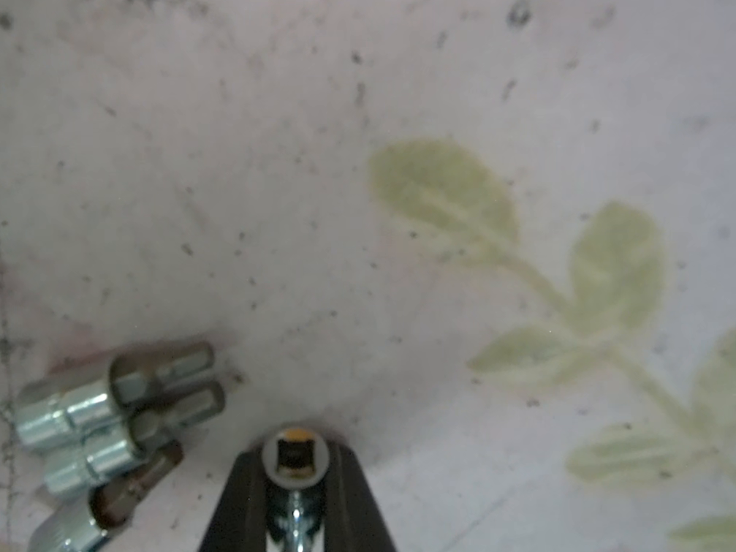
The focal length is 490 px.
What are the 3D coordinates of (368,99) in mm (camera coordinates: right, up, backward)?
(0, 22, -64)

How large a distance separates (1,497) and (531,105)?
0.405ft

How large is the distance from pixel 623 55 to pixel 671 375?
2.17 inches

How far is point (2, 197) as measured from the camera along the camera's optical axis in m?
0.07

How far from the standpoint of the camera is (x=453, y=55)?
6.2 cm

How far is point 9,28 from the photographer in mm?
54

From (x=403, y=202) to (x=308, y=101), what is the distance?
0.065 ft

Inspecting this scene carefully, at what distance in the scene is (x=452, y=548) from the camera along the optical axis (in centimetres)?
11.9

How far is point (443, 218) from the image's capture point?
2.97 inches

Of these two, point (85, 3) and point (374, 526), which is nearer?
point (85, 3)

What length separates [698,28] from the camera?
0.06m

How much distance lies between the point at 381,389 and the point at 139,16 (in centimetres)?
6.9

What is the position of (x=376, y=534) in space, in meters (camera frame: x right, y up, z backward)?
(0.000, -0.035, -0.079)

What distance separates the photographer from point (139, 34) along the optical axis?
0.06 metres

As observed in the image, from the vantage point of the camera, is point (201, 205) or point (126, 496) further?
point (126, 496)

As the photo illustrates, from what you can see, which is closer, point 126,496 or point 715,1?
point 715,1

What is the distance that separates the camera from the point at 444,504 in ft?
0.36

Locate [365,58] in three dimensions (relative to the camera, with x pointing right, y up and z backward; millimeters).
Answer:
(0, 26, -61)

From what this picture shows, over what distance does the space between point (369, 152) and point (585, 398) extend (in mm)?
59

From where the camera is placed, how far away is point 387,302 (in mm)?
83

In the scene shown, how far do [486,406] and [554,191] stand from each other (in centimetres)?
4.0
